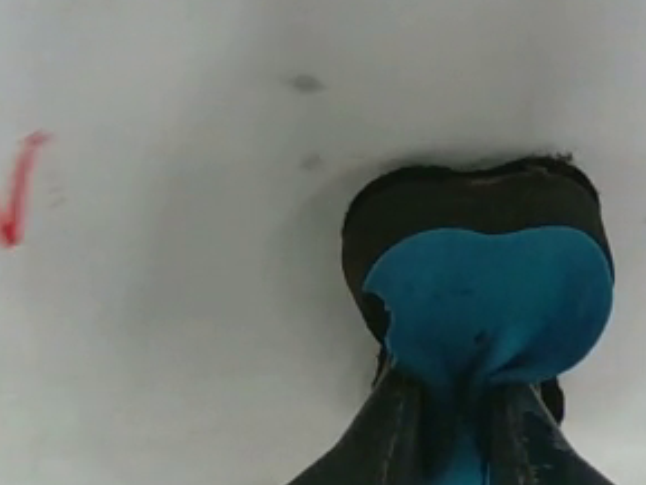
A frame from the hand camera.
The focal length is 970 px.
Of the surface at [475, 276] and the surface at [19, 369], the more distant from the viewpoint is the surface at [19, 369].
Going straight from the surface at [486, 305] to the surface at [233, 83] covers 4.6cm.
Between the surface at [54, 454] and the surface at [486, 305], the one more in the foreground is the surface at [486, 305].
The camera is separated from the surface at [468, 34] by 12.9cm.
